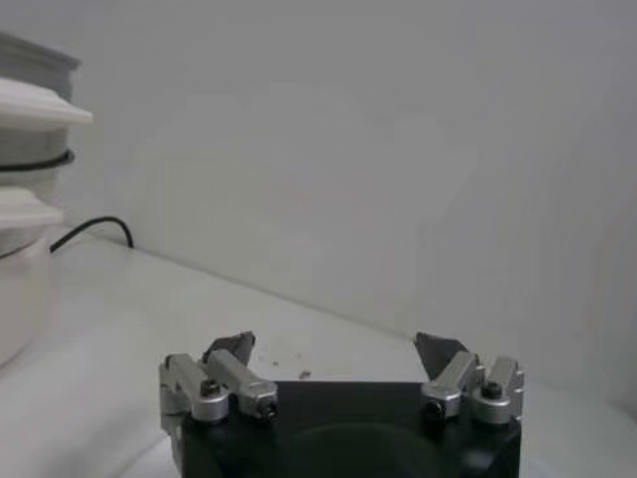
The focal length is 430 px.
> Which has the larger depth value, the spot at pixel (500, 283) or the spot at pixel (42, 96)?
spot at pixel (500, 283)
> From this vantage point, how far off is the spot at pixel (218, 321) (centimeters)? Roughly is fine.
45
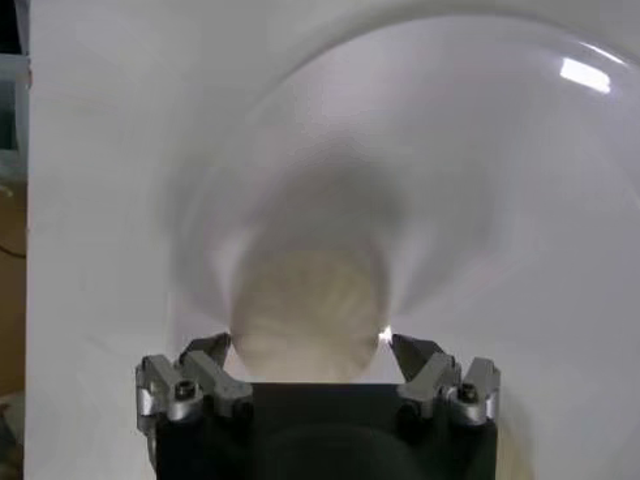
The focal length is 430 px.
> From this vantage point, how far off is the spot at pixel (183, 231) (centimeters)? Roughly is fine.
24
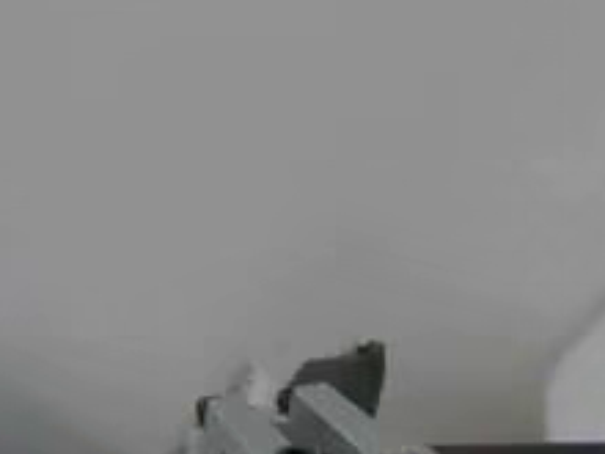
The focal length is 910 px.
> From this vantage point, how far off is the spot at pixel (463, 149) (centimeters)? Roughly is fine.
72
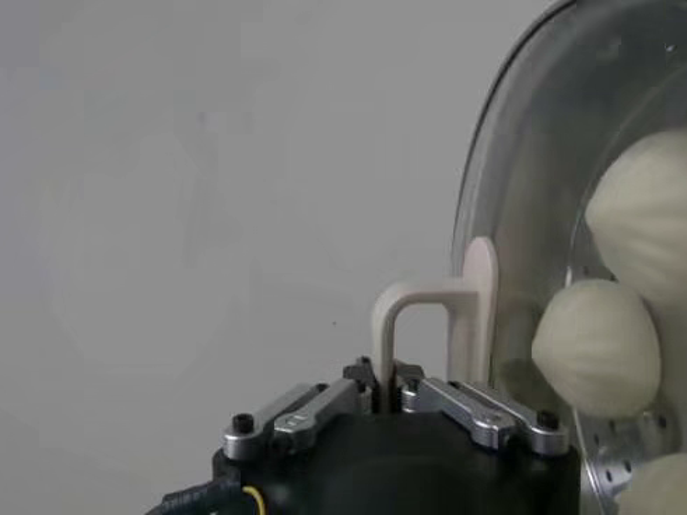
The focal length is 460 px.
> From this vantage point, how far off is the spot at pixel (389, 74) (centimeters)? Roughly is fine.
48
